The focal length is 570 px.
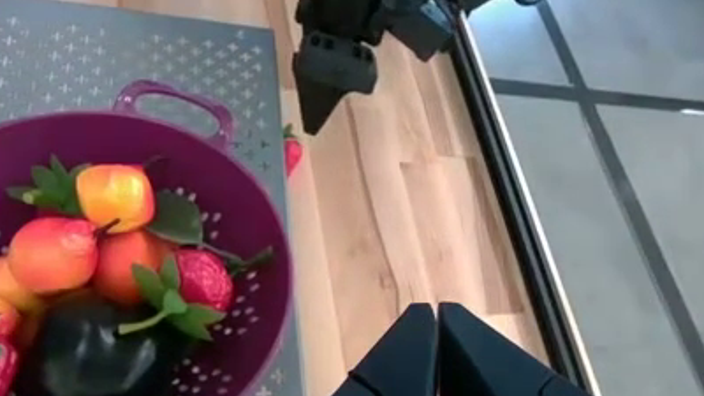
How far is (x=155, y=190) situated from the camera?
27.9 centimetres

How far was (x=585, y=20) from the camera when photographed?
2491 mm

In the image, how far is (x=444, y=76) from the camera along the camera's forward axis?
0.654 m

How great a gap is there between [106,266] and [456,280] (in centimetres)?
33.5

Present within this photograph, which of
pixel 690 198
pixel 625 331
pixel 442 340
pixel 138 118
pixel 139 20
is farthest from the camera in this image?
pixel 690 198

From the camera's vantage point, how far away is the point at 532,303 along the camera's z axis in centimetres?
51.4

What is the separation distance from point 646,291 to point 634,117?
79.9 cm

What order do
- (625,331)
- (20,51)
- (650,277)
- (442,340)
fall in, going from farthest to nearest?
(650,277) → (625,331) → (20,51) → (442,340)

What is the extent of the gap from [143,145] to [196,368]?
10.3cm

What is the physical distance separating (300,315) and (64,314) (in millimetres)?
246

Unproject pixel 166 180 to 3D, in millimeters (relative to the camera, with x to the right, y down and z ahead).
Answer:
(-86, -8, 276)

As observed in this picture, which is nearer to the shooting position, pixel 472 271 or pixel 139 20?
pixel 139 20

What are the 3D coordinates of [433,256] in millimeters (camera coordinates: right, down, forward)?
(75, 53, 515)

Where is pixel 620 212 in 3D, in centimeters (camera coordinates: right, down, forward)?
(91.8, 4.7, 189.3)

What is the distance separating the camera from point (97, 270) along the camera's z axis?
0.237 m

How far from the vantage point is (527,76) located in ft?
7.094

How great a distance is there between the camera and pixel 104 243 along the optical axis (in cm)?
24.3

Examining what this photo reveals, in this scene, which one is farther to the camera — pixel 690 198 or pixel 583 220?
pixel 690 198

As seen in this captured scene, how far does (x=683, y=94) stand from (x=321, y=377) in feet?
8.221

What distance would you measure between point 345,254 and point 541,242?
0.191 m

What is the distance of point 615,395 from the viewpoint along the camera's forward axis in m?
1.495

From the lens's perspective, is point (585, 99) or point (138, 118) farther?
point (585, 99)

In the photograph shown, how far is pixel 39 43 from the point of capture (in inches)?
14.17
